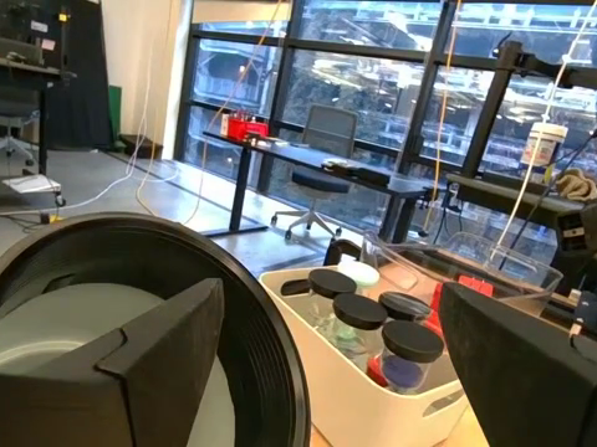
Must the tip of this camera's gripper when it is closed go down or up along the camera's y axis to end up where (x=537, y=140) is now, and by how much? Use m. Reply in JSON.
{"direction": "up", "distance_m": 0.297}

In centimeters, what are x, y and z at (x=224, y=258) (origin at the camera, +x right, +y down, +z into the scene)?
(-3.1, 1.5, 16.8)

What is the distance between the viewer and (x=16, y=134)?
11.737ft

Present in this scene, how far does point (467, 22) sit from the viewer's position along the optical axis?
10.679 ft

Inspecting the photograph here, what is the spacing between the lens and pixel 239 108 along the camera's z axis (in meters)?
4.496

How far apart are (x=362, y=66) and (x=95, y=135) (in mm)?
3162

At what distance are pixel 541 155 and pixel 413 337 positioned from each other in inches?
51.40

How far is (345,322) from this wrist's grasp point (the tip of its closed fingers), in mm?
222

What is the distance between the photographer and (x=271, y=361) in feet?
0.522

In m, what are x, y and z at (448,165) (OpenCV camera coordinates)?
(1.259, -0.486, 3.407)

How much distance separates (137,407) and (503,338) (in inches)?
2.67

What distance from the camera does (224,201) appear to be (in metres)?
3.836

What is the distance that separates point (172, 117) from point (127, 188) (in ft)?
5.049

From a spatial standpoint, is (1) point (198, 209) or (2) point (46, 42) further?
(1) point (198, 209)

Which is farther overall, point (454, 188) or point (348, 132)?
point (348, 132)

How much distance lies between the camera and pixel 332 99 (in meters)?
3.883

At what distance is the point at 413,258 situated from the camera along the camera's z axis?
0.796m

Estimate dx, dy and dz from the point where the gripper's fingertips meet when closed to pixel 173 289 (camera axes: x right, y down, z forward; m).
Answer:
(-0.063, 0.009, 0.065)

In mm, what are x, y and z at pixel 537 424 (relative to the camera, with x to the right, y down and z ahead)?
(42, 35, 70)

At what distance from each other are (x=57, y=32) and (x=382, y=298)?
310.3 centimetres

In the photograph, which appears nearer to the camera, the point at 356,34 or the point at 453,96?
the point at 453,96

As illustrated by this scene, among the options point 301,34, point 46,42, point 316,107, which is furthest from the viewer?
point 301,34

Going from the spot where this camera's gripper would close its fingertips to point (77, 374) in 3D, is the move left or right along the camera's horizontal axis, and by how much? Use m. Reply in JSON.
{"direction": "left", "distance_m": 0.040}

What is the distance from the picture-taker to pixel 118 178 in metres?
3.864

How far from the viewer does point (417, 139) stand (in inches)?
138.77

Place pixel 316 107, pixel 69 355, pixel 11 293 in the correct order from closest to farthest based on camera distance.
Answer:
pixel 69 355 < pixel 11 293 < pixel 316 107

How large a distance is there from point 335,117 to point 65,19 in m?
2.111
